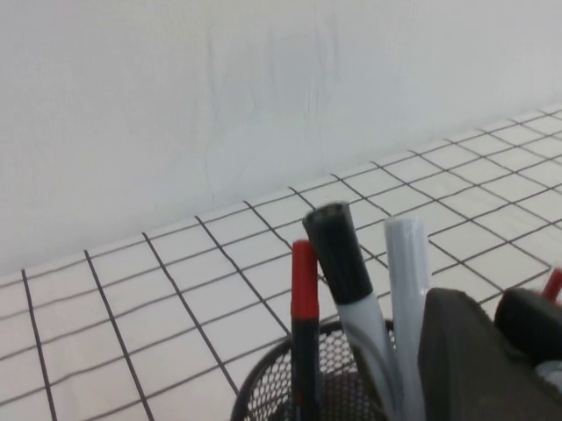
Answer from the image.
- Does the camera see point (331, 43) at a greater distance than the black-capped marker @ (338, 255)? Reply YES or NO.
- YES.
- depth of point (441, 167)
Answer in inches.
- About 21.2 in from the camera.
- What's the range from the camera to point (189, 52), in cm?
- 41.9 cm from the camera.
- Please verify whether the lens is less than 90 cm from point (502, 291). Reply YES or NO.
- YES.
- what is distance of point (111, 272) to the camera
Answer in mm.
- Point (111, 272) sits about 429 mm away.
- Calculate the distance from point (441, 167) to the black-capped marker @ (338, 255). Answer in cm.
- About 39.3 cm.
